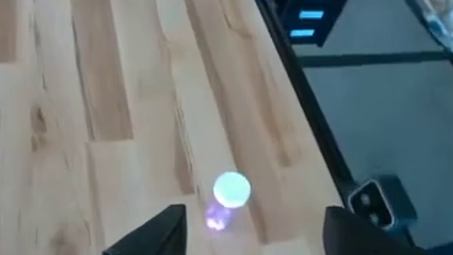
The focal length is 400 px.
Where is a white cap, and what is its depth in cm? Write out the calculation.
Position in the image: (230, 187)
Edge pixels: (213, 189), (250, 189)
Span in pixels = 250 - 213 = 37 px
True span ~ 2.7 cm
Depth = focal length * true span / span in pixels = 400 * 2.7 / 37 = 29.2 cm
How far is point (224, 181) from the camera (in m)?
0.296
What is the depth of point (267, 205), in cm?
36.2
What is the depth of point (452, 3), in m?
2.065
